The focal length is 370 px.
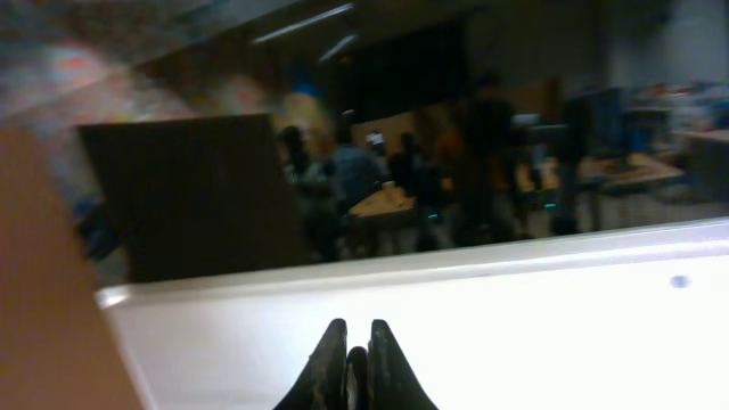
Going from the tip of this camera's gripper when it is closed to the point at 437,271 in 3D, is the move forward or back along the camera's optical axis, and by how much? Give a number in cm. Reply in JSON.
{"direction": "forward", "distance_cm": 48.7}

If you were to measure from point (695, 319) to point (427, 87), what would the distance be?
3.04 metres

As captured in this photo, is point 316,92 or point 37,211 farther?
point 316,92

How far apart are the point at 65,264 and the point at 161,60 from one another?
300.4cm

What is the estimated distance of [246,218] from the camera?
1289mm

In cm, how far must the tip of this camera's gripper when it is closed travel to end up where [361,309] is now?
55.6

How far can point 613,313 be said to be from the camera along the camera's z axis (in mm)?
508

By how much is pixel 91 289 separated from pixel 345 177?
7.954ft

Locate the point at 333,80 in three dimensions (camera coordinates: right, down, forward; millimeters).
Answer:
(-266, -1176, 3505)

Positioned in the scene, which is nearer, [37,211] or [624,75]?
[37,211]

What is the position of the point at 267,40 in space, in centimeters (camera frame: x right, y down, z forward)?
(-91.9, -160.1, 359.7)

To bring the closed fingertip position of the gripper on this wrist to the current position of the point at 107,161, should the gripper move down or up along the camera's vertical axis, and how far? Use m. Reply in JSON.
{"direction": "up", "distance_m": 0.138}

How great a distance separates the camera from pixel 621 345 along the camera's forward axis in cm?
51.5

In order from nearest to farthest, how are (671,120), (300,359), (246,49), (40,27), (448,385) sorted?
(448,385) → (300,359) → (40,27) → (671,120) → (246,49)

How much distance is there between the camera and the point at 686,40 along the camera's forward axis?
8.997 feet

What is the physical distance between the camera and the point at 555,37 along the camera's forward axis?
9.718 feet

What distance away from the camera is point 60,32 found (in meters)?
2.68

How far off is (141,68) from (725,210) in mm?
4266

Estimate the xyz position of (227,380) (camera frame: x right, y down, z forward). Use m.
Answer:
(-0.282, 0.373, 0.774)

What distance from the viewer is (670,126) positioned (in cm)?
286.3

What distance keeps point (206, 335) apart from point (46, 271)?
1.112 ft

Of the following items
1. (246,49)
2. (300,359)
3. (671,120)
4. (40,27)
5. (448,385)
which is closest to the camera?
(448,385)

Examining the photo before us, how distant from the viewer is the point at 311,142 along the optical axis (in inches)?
138.84

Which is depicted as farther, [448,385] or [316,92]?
[316,92]

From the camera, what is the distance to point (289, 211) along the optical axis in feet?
5.12

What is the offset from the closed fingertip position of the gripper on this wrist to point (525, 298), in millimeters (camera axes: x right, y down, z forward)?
(242, 104, 446)

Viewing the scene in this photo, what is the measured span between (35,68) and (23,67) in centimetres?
6.4
